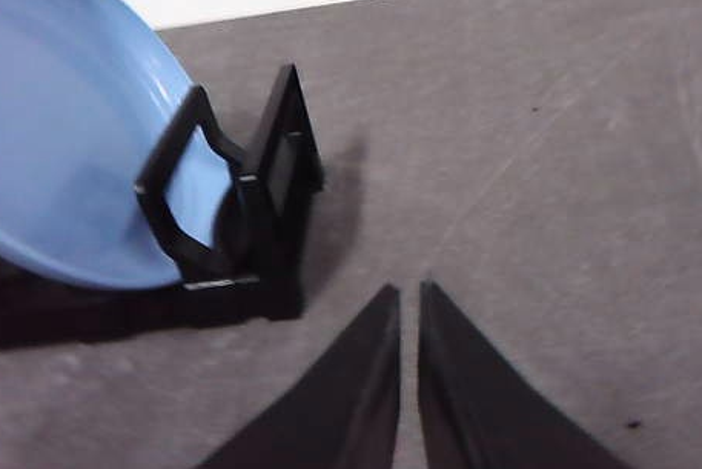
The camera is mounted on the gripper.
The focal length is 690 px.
how far left or right do the fingers have to go to be in line with the blue plate near (x=34, y=103)
Round it.
Answer:
With respect to the gripper tips, the lateral displacement of the blue plate near (x=34, y=103) is 18cm left.
Would the hand remain short of the blue plate near (x=34, y=103) following a 40cm forward move along its axis? Reply YES or NO.
Answer:
NO.
